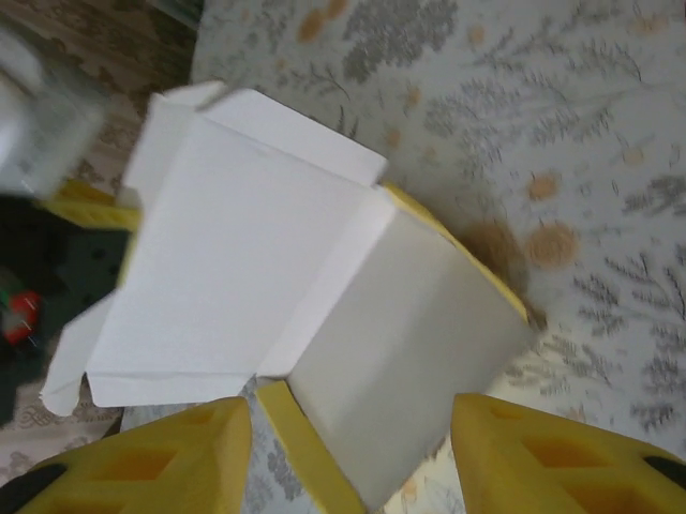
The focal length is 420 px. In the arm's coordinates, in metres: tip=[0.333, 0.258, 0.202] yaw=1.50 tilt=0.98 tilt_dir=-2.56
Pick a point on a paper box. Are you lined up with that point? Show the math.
Paper box: at (280, 265)
Going straight down, the gripper lands at: (579, 389)
Gap right in the image ≈ -0.158 m
Gap up in the image ≈ 0.086 m
Image right, in the arm's axes = (cos(yaw), sin(yaw)) = (cos(1.50), sin(1.50)) = (0.071, 0.997)
Image up, in the arm's axes = (-sin(yaw), cos(yaw)) = (-0.997, 0.071)
Move = gap right * image right + gap up * image up = -0.158 * (0.071, 0.997) + 0.086 * (-0.997, 0.071) = (-0.097, -0.151) m
Target = tip + move = (0.333, 0.258) + (-0.097, -0.151) = (0.236, 0.107) m
Length of the move = sqrt((-0.097)^2 + (-0.151)^2) = 0.179 m
Lined up (within 0.02 m)? 0.179 >= 0.02, so no
